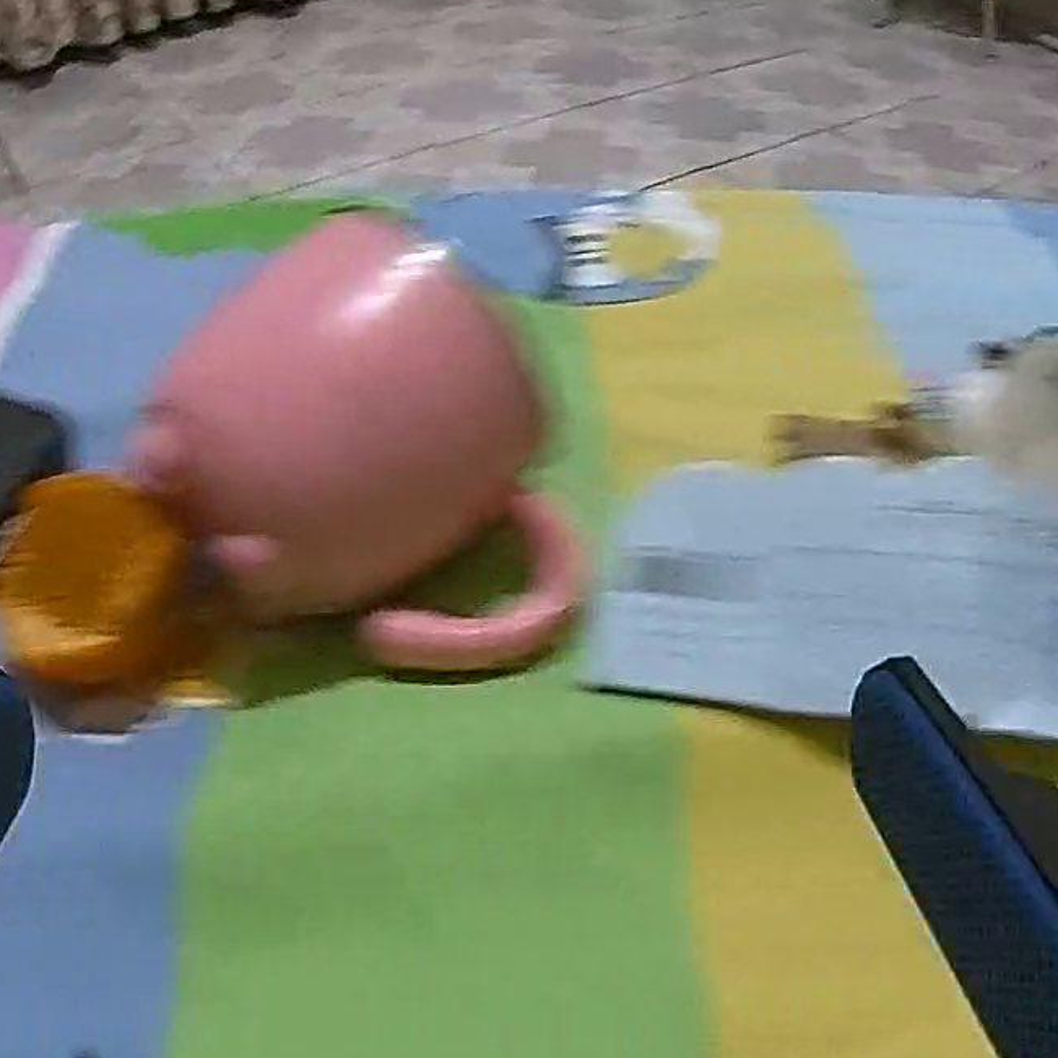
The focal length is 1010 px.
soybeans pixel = soybeans not visible
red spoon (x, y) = no red spoon in this image
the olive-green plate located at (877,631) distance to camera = olive-green plate not found
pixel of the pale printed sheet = (893,605)
